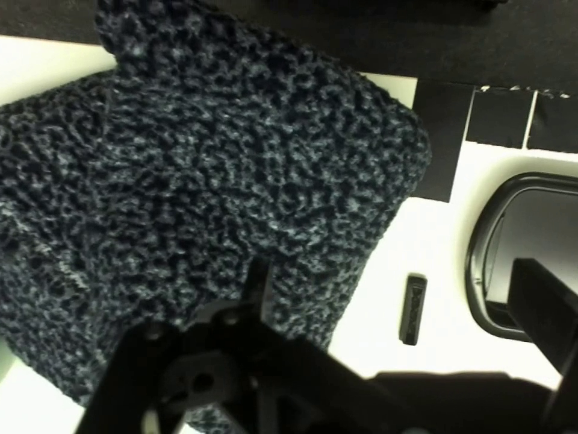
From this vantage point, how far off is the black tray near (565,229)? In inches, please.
14.5
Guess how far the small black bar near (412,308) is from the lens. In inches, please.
16.3
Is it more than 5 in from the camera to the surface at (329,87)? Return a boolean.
true
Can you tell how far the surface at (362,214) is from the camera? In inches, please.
11.9
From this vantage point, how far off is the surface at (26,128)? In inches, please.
15.7
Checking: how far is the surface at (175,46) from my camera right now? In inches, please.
10.4
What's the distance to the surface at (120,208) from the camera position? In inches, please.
12.3
